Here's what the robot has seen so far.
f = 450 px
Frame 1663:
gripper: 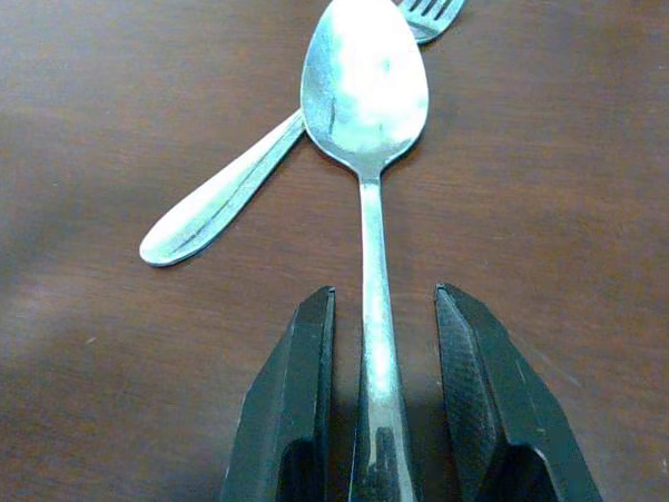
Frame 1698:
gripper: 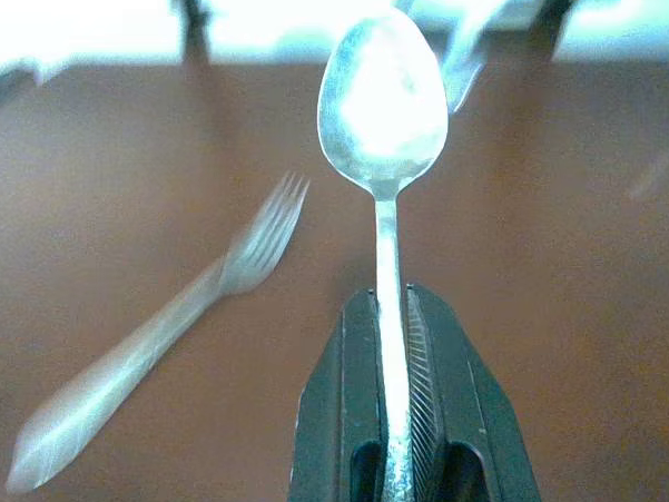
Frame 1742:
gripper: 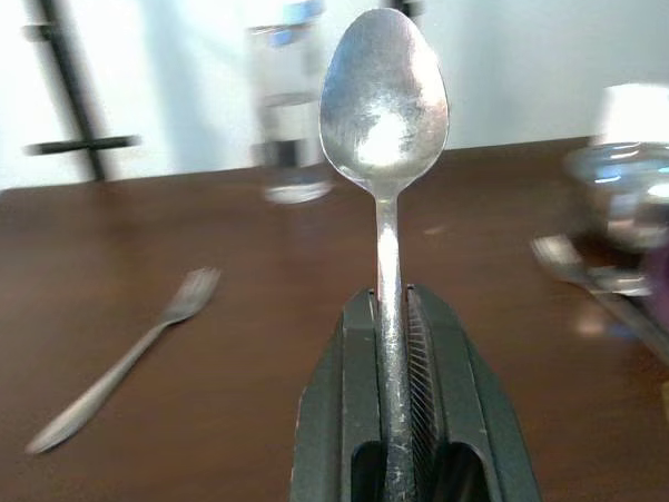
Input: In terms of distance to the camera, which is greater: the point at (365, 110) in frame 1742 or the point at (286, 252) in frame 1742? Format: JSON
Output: {"value": "point at (286, 252) in frame 1742"}
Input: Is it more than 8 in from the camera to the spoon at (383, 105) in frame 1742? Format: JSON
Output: {"value": false}
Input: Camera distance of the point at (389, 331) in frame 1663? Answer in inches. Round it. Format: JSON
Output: {"value_in": 4}
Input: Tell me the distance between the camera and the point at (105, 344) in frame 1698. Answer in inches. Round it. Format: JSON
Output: {"value_in": 7}
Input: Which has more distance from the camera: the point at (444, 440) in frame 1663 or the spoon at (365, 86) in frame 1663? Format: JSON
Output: {"value": "spoon at (365, 86) in frame 1663"}
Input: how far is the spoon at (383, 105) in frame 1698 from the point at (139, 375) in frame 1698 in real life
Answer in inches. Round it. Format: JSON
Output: {"value_in": 5}
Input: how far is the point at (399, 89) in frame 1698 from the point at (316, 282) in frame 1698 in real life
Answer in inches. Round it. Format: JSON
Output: {"value_in": 4}
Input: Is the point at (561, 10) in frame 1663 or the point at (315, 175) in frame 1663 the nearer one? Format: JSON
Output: {"value": "point at (315, 175) in frame 1663"}
